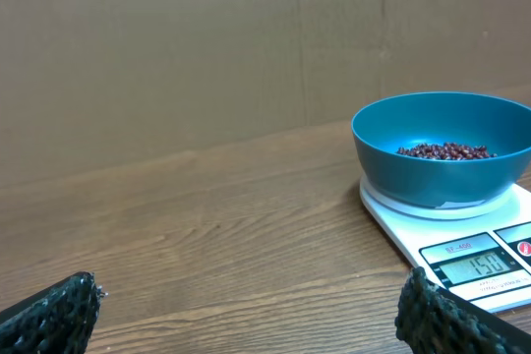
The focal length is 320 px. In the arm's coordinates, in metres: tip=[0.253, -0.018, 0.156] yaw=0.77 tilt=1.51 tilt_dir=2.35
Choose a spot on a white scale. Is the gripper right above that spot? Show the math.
White scale: at (487, 247)
Going straight down, the gripper lands: below the picture
Gap right in the picture ≈ 0.184 m
Gap up in the picture ≈ 0.144 m
Picture right, in the arm's axes = (cos(yaw), sin(yaw)) = (cos(0.77), sin(0.77)) = (0.718, 0.696)
Picture up, in the arm's axes = (-sin(yaw), cos(yaw)) = (-0.696, 0.718)
Move = gap right × picture right + gap up × picture up = 0.184 × (0.718, 0.696) + 0.144 × (-0.696, 0.718) = (0.032, 0.231) m
Goal = tip + move = (0.253, -0.018) + (0.032, 0.231) = (0.285, 0.213) m
Distance to move = √(0.032² + 0.231²) = 0.233 m
Lined up (within 0.02 m)? 0.233 ≥ 0.02, so no
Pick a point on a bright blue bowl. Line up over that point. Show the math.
Bright blue bowl: at (474, 119)
Going straight down, the gripper lands: below the picture
Gap right in the picture ≈ 0.239 m
Gap up in the picture ≈ 0.278 m
Picture right, in the arm's axes = (cos(yaw), sin(yaw)) = (cos(0.77), sin(0.77)) = (0.718, 0.696)
Picture up, in the arm's axes = (-sin(yaw), cos(yaw)) = (-0.696, 0.718)
Move = gap right × picture right + gap up × picture up = 0.239 × (0.718, 0.696) + 0.278 × (-0.696, 0.718) = (-0.022, 0.366) m
Goal = tip + move = (0.253, -0.018) + (-0.022, 0.366) = (0.231, 0.348) m
Distance to move = √((-0.022)² + 0.366²) = 0.367 m
Lined up before moving (within 0.02 m)? 0.367 ≥ 0.02, so no
